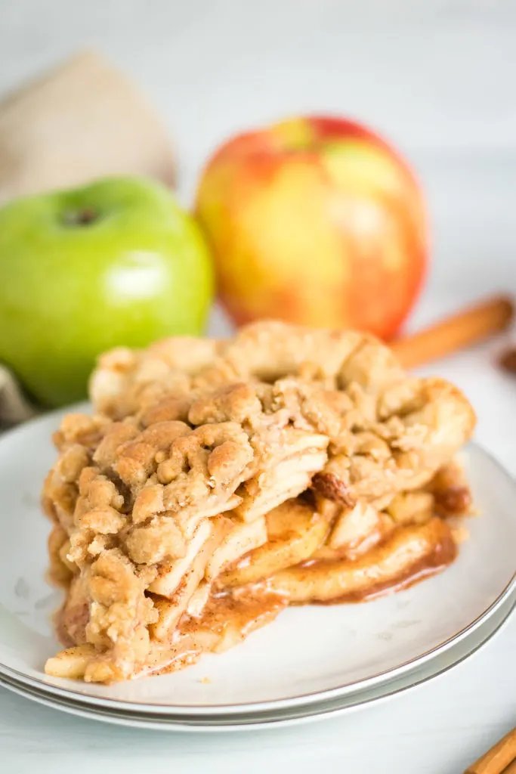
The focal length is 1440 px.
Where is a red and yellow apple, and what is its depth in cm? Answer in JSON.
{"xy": [315, 226], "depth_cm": 50.0}
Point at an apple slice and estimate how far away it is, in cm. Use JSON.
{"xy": [372, 567], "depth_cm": 36.4}
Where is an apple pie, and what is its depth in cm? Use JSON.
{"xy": [244, 492], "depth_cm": 34.8}
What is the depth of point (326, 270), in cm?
50.3
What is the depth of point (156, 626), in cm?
33.5
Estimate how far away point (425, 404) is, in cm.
38.8
